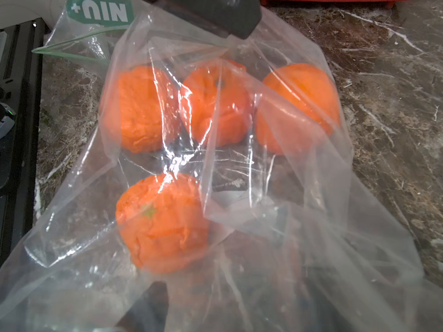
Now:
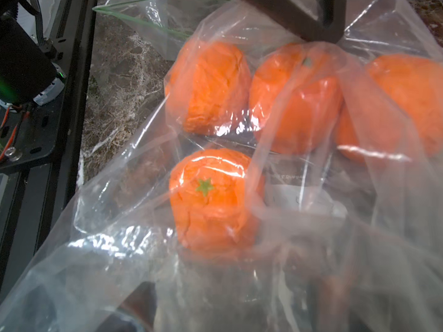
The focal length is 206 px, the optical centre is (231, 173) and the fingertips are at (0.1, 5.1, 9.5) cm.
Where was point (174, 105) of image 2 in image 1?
[109, 136]
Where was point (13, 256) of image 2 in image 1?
out of view
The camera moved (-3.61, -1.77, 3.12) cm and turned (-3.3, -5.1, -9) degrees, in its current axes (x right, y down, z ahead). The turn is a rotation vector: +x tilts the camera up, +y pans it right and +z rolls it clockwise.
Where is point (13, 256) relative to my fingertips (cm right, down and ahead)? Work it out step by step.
In image 1: out of view, so can't triangulate
Estimated depth ~ 16.2 cm
Right of the camera ~ -17.2 cm
Down from the camera ~ 6.1 cm
From the fingertips = (right, down, depth) - fingertips = (-17.2, 6.1, 16.2) - (0.1, 5.1, 9.5) = (-17.3, 1.0, 6.7) cm
Would closing now pinch that exact spot? no
